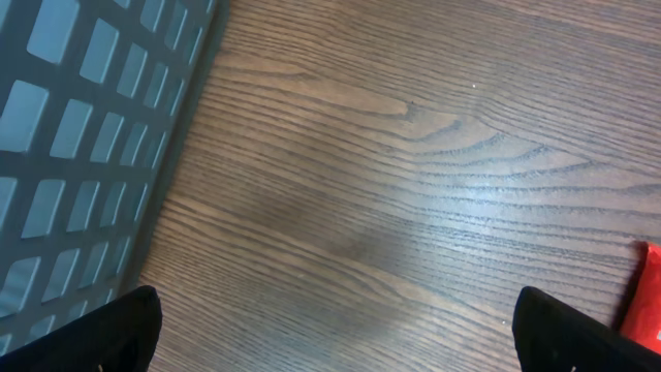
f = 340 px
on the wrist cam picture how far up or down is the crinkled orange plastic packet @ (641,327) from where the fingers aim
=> Down by 10.0 centimetres
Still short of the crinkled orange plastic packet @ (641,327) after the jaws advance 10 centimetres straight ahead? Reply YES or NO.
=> NO
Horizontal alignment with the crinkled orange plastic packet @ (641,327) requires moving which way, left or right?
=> Right
